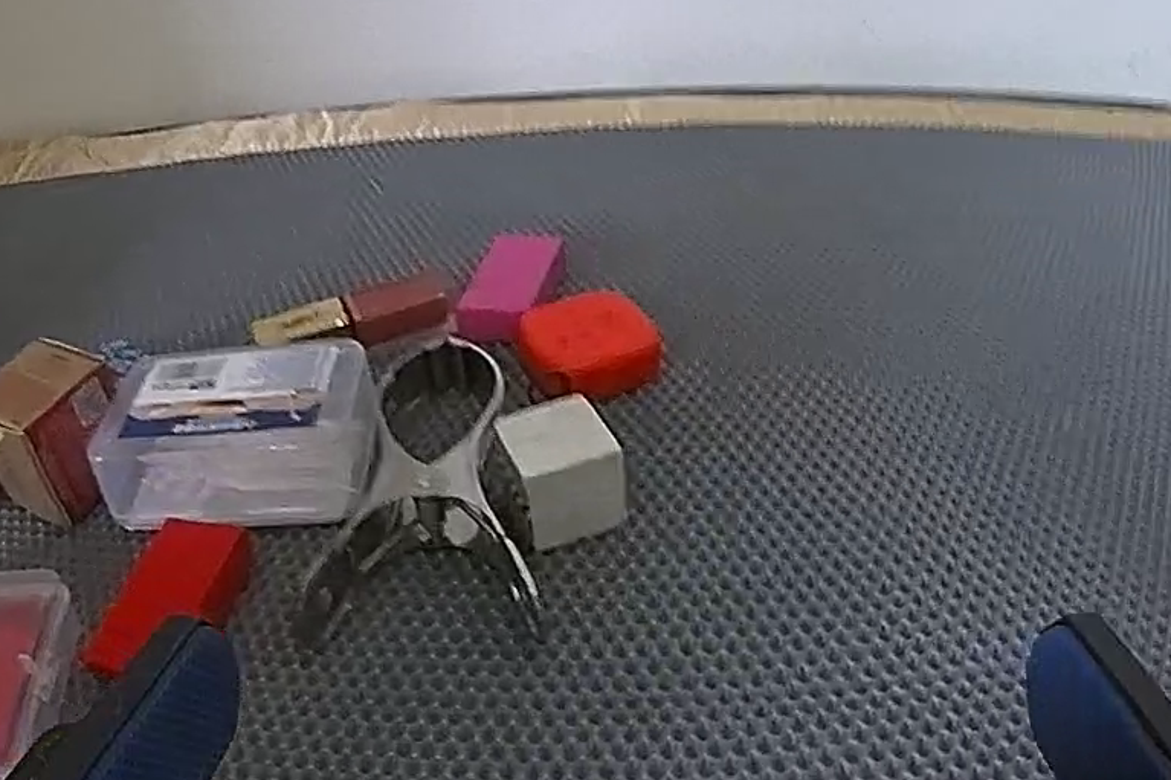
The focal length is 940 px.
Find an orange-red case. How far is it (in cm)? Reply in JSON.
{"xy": [590, 339], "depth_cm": 35.9}
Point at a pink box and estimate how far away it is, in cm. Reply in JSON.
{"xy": [510, 286], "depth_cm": 39.6}
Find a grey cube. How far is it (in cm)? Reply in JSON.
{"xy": [564, 473], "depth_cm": 28.7}
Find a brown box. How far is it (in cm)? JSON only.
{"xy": [37, 428], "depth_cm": 27.9}
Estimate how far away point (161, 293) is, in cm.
44.3
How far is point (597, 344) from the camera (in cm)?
35.7
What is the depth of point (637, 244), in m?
0.465
